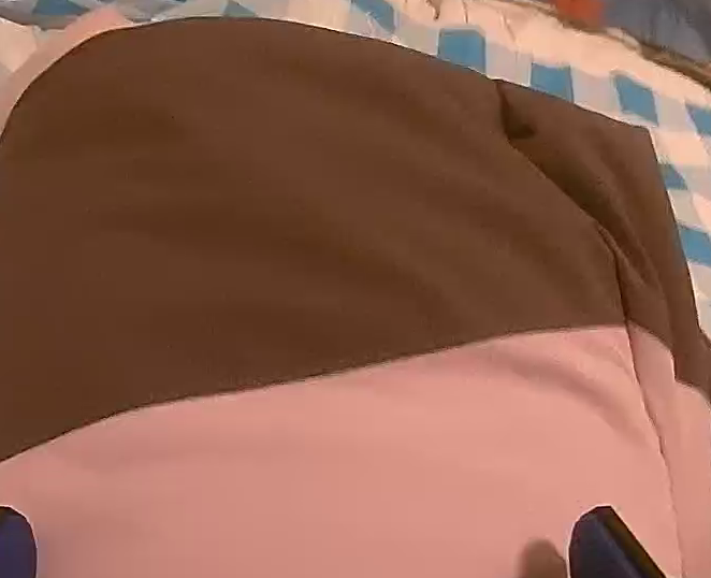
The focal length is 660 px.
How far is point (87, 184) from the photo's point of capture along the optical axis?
0.514 ft

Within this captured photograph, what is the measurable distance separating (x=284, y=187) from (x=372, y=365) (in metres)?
0.048

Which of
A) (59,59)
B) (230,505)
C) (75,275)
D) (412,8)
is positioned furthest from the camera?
(412,8)

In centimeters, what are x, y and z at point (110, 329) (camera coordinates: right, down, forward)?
(-5.1, 0.8, 13.2)

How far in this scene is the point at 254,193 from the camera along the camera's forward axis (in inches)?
6.04

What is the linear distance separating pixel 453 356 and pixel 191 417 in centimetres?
5.8

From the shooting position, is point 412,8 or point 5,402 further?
point 412,8

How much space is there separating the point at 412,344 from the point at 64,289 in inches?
3.09

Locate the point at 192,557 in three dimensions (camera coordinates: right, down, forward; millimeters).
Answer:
(-29, 49, 111)

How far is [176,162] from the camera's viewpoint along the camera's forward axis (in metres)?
0.158

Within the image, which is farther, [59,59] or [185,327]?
[59,59]

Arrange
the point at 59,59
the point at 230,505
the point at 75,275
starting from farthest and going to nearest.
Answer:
the point at 59,59, the point at 75,275, the point at 230,505

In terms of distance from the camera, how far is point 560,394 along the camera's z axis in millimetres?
145

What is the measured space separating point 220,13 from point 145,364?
1.503 feet

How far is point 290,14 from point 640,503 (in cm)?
50.5

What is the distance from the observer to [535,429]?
5.46 inches

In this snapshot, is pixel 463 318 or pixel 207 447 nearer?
pixel 207 447

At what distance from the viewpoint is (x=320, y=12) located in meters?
0.554

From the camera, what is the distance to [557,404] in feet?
0.470

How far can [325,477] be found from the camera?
123 mm

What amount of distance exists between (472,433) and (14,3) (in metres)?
0.437

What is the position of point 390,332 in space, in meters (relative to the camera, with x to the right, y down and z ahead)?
(0.008, 0.009, 0.144)

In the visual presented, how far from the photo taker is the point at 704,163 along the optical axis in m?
0.640
